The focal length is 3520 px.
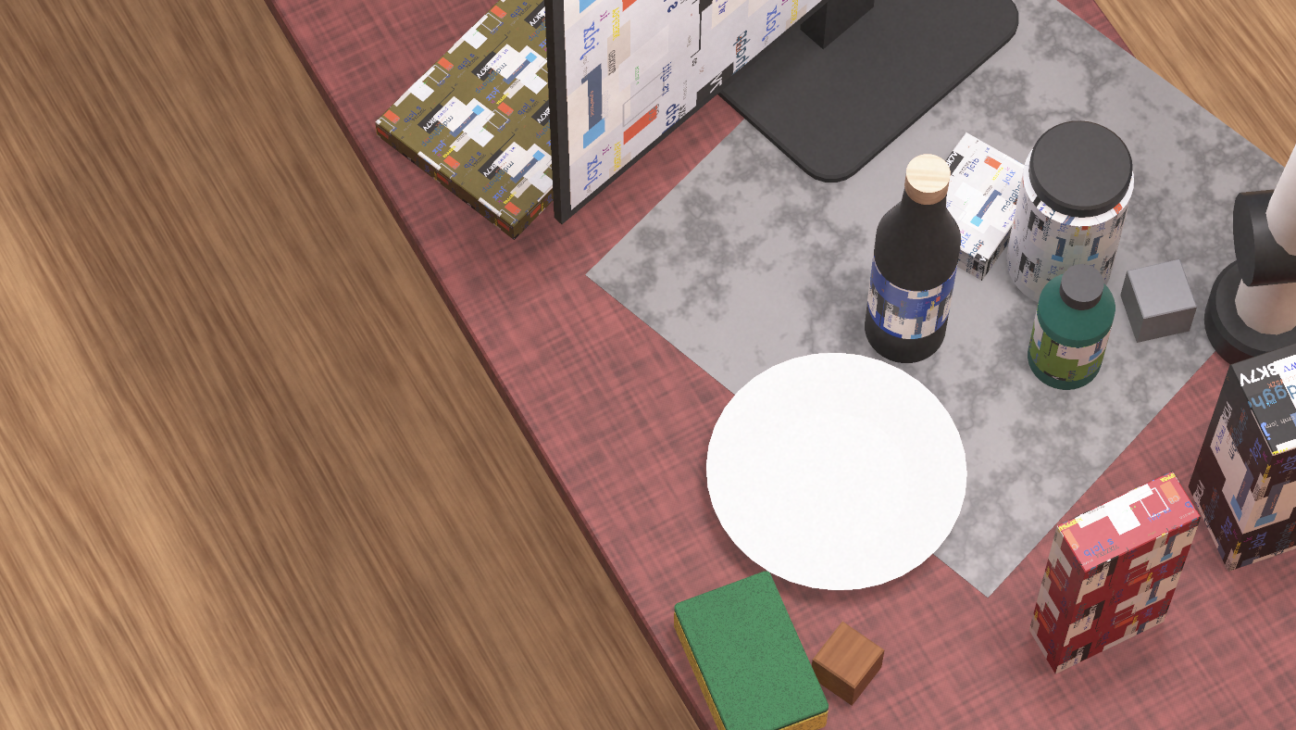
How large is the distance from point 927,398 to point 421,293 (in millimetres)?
931

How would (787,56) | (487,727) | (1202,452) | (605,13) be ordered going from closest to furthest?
(605,13)
(1202,452)
(787,56)
(487,727)

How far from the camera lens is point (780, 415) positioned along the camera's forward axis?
8.379ft

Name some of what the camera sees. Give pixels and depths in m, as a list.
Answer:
- bottle (1071,328): 2.495 m
- jar (1069,205): 2.468 m

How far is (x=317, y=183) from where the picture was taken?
3.42 metres

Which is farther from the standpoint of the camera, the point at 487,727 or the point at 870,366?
the point at 487,727

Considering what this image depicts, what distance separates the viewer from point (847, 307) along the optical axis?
260.2 cm

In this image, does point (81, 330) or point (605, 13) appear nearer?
point (605, 13)

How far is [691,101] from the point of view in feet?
8.32

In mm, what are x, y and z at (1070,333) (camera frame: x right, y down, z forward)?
(300, -23, 2497)

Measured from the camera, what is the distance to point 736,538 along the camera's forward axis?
249.6 cm

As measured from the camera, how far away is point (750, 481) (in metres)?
2.53

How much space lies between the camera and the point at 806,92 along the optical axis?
2.67 m

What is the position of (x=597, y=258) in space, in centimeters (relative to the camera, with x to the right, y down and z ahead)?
(-3.8, -7.9, 262.0)

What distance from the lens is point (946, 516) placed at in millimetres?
2506

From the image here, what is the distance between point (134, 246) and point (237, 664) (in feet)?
1.47

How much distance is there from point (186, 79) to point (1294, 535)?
1401mm

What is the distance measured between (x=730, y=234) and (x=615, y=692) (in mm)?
694
